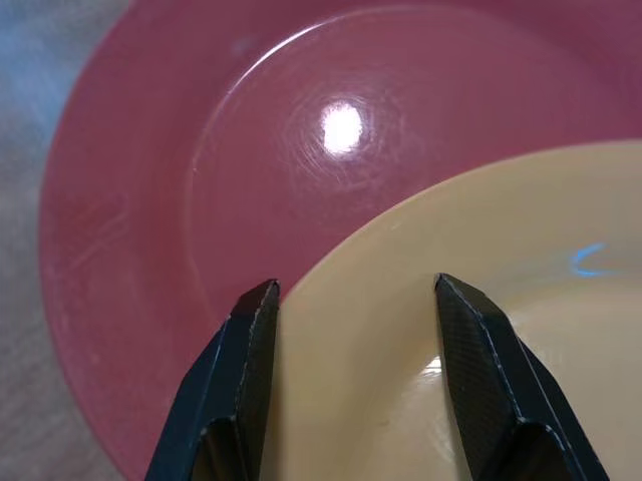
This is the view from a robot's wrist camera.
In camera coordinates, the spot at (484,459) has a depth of 7.8 cm.
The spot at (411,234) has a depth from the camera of 10.4 cm.
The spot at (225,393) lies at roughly 6.9 cm from the camera.
